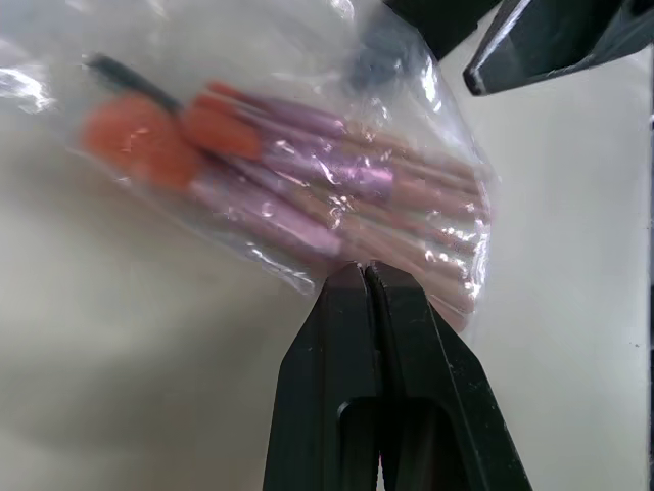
Check whether the distance from the camera to the point at (439, 148) exceeds 30 centimeters. (Y/N) N
Work out how far the point at (245, 252) is from the camera's viewpoint. Reply in plain English. The depth is 9.7 centimeters.
Which is nearer to the camera, would you say: the point at (422, 192) or the point at (395, 304)? Reply in plain English. the point at (395, 304)
Less than 4.6 centimeters from the camera: is that where the point at (292, 204) is? (Y/N) N
In this picture, how far from the camera is the point at (125, 191)? Reply in plain English. It's roughly 9.0 centimeters from the lens.
What depth would a depth sensor at the camera report for the point at (190, 208)? Reply in plain English. 9.3 centimeters, roughly.
